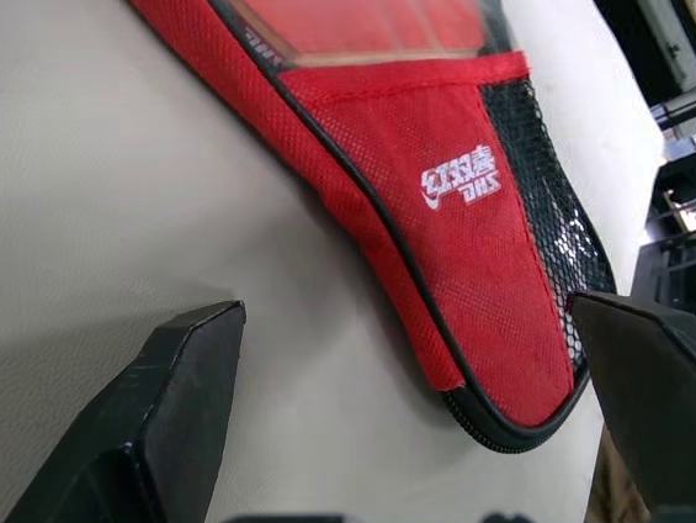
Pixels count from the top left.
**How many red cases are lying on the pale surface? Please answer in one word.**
One

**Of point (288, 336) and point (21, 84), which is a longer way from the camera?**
point (288, 336)

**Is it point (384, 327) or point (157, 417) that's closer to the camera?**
point (157, 417)

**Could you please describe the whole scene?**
A red and black zippered case with a mesh side panel and a clear window lies on a pale, lightly textured surface. Two dark gripper fingers reach in from the lower left and the right edge. Part of a cluttered background is visible at the upper right.

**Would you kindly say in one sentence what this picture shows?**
The picture shows a red and black DHS zippered case resting on a pale surface, with two black gripper fingers on either side of its narrow end.

